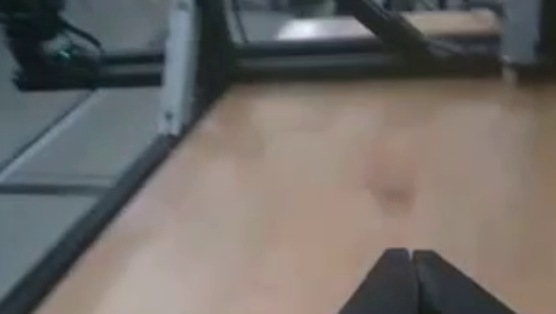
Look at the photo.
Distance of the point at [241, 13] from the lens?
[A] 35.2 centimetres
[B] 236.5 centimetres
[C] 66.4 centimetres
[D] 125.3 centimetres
C
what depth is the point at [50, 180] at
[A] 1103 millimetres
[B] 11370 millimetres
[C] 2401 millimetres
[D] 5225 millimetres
C
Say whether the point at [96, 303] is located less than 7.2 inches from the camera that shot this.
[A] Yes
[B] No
B
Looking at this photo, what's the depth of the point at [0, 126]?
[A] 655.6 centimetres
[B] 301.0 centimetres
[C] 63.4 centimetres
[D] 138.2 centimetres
B
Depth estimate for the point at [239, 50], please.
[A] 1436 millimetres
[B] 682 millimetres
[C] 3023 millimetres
B
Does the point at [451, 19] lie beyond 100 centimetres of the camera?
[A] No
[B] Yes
A
